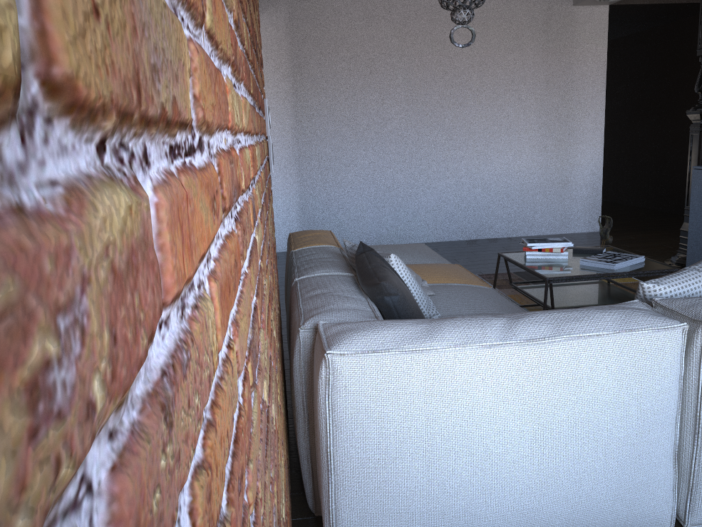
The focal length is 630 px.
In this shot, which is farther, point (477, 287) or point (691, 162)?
point (691, 162)

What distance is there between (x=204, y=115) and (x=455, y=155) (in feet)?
21.8

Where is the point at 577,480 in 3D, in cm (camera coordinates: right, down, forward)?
(62, 60, 173)

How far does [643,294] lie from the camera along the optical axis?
2050 millimetres

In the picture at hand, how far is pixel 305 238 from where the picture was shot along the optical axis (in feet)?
11.6

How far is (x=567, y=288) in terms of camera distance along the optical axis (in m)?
3.94

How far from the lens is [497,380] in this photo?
5.51 ft

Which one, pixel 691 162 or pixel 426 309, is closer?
pixel 426 309

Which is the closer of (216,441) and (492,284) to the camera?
(216,441)

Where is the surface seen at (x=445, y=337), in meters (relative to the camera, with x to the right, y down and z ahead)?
(0.26, 0.20, 1.70)

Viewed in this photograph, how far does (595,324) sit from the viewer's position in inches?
69.1

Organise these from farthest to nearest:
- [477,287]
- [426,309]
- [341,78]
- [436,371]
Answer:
1. [341,78]
2. [477,287]
3. [426,309]
4. [436,371]

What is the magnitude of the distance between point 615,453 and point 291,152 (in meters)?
5.34

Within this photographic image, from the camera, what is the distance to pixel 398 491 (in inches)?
66.3

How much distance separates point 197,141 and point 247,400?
0.85 ft

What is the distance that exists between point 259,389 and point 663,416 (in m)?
1.43

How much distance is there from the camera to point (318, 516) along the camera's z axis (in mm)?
2026

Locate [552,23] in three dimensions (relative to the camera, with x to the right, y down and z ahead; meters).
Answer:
(2.12, -2.52, 6.66)

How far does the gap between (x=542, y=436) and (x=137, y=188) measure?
1678mm

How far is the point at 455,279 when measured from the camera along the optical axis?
3.46 m

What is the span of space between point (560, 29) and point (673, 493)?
5919 millimetres

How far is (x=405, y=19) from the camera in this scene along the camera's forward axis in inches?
255

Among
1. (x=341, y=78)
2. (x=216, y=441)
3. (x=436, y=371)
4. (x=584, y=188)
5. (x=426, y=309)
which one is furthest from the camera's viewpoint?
(x=584, y=188)
